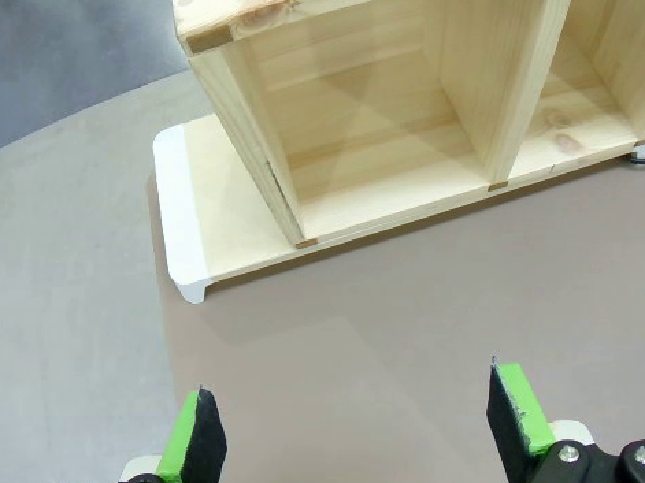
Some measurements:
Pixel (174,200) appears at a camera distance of 51 cm.
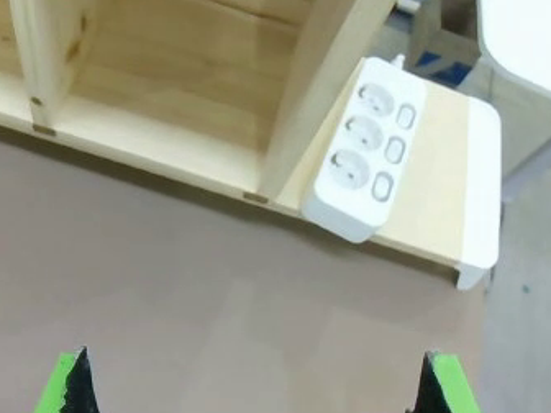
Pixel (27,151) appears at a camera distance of 53 cm.
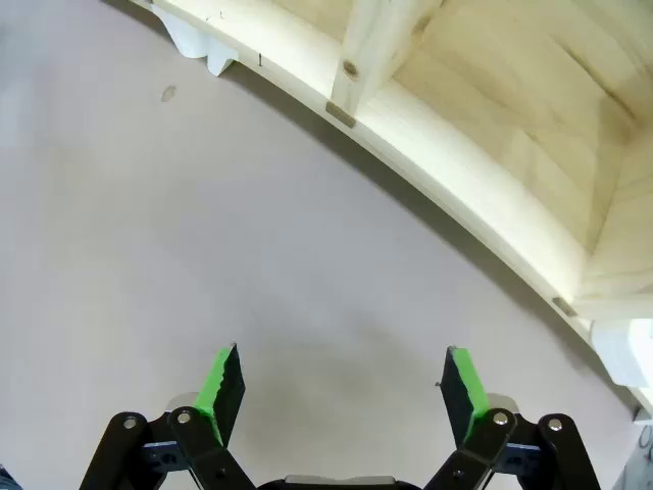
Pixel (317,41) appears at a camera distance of 21 cm.
